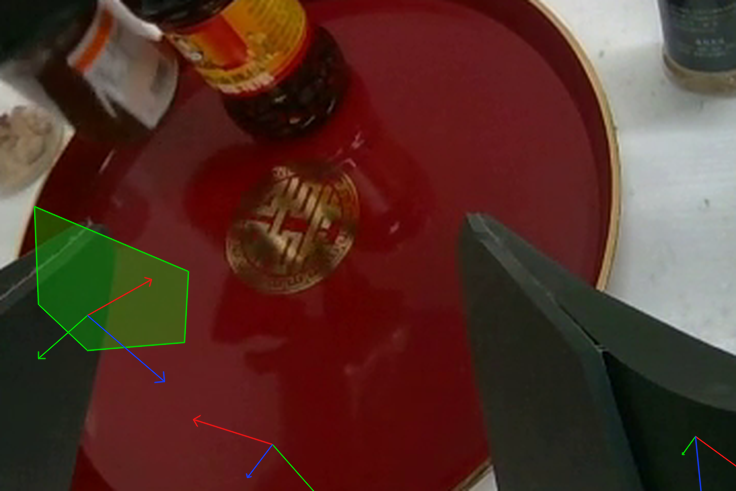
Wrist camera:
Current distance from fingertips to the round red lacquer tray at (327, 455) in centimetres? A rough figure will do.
20 cm.
